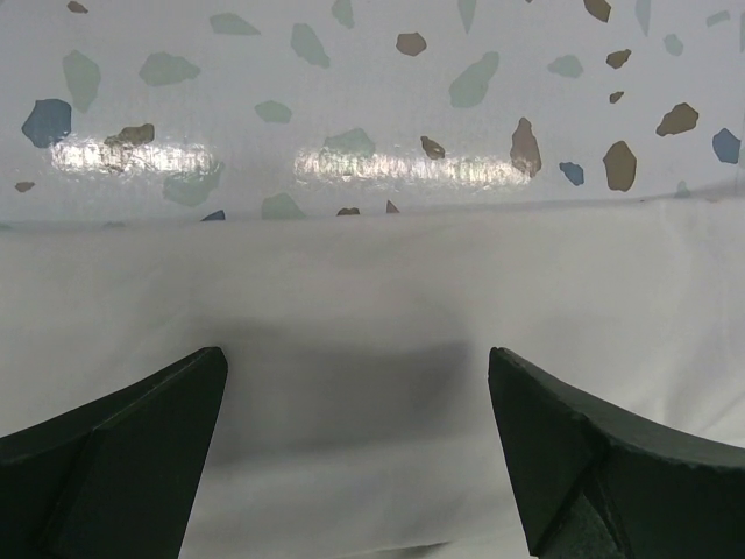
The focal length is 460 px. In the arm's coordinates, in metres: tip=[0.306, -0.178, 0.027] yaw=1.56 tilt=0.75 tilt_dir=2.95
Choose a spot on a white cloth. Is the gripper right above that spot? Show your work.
White cloth: pixel (355, 326)
Going straight down, the gripper lands at: (349, 347)
Offset right in the image ≈ 0.002 m
Offset up in the image ≈ 0.008 m
Image right, in the arm's axes = (cos(yaw), sin(yaw)) = (cos(1.56), sin(1.56)) = (0.011, 1.000)
Image up, in the arm's axes = (-sin(yaw), cos(yaw)) = (-1.000, 0.011)
Move = offset right × image right + offset up × image up = 0.002 × (0.011, 1.000) + 0.008 × (-1.000, 0.011) = (-0.008, 0.002) m
New position = tip + move = (0.306, -0.178) + (-0.008, 0.002) = (0.298, -0.176) m
Distance to move = √((-0.008)² + 0.002²) = 0.008 m
Lined up (within 0.02 m)? 0.008 < 0.02, so yes
